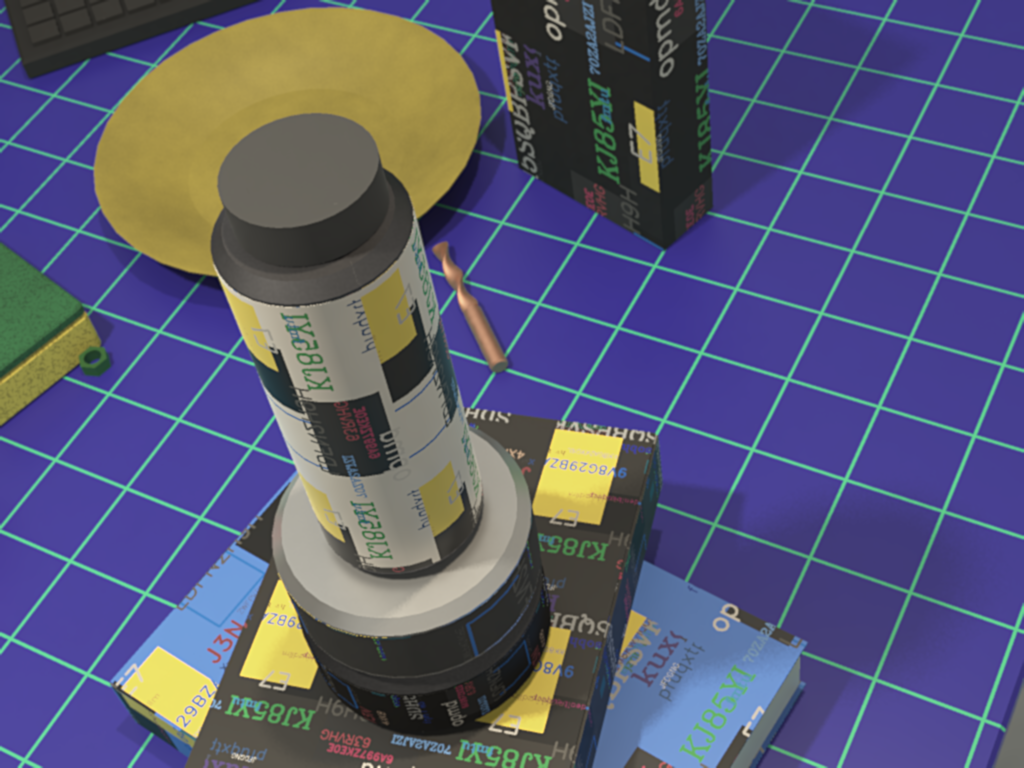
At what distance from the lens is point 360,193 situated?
0.373 m

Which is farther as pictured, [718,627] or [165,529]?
[165,529]

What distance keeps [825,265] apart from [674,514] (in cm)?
15.5

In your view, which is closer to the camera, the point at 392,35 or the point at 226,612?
the point at 226,612

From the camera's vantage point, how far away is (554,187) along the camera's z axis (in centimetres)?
77.1

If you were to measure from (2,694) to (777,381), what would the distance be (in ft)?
1.161

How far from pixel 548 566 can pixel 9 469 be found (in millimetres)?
286

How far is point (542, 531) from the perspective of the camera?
0.566m

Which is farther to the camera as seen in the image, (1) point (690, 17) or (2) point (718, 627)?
(1) point (690, 17)

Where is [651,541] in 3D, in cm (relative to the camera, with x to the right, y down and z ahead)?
(5.8, 6.5, 63.6)

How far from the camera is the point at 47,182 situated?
0.826m

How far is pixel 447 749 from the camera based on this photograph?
51.7cm

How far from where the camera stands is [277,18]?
85.1 cm

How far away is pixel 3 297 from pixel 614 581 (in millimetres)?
351

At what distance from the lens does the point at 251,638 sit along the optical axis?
55.4 cm

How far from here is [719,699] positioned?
551mm

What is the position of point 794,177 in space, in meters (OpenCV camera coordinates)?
(0.139, -0.102, 0.757)
